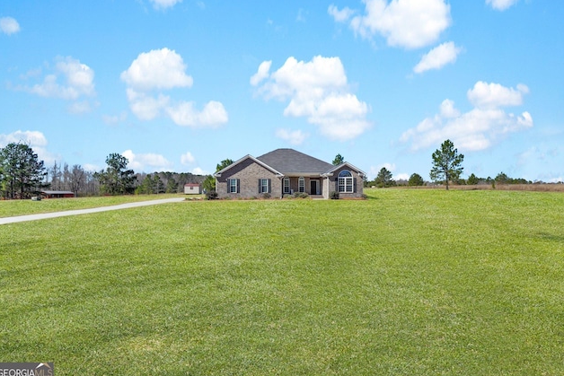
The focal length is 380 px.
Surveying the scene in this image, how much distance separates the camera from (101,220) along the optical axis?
22931 millimetres

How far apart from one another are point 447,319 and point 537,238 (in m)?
12.5

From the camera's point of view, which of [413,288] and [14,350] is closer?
[14,350]

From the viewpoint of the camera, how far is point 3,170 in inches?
2041

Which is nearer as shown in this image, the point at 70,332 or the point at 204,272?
the point at 70,332

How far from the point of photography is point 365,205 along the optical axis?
29.5 m

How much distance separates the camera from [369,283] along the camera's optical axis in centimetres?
1154

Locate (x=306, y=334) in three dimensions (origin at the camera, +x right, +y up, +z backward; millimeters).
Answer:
(527, -3132, -8170)

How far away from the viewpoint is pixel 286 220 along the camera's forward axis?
73.9ft

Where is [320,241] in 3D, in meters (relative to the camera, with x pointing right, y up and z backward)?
(1.67, -2.37, -16.79)

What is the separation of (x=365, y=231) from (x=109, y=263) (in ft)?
38.6

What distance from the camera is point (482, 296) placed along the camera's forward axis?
420 inches

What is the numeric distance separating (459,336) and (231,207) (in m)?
21.1

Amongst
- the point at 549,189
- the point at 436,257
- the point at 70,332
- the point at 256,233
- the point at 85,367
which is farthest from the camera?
the point at 549,189

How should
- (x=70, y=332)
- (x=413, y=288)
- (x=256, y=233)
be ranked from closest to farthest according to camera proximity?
1. (x=70, y=332)
2. (x=413, y=288)
3. (x=256, y=233)

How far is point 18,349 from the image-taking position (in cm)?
773

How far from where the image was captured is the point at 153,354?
7445mm

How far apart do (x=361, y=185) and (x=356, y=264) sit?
1005 inches

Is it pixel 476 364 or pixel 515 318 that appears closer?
pixel 476 364

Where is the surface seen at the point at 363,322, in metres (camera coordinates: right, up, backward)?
(1.87, -3.10, -8.79)

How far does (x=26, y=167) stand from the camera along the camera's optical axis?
5453 cm

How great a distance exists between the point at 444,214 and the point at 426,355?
19804 millimetres

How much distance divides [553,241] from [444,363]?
14.1m
